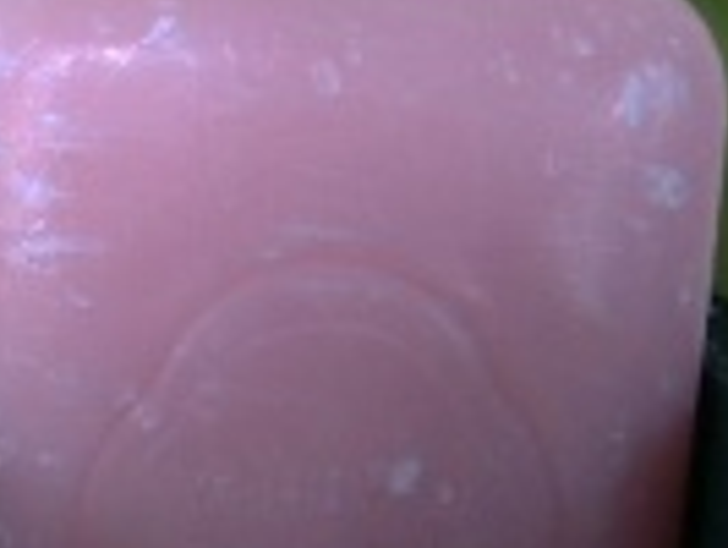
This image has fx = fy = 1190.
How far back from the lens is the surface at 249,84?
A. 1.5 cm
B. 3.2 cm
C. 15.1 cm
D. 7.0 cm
D. 7.0 cm
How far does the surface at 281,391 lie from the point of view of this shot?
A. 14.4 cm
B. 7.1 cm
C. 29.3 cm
B. 7.1 cm
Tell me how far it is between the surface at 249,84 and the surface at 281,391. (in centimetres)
1.8 cm
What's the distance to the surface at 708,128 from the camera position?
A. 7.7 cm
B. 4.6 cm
A. 7.7 cm
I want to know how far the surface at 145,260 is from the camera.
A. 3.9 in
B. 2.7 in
B. 2.7 in
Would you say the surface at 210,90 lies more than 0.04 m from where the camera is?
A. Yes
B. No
A. Yes
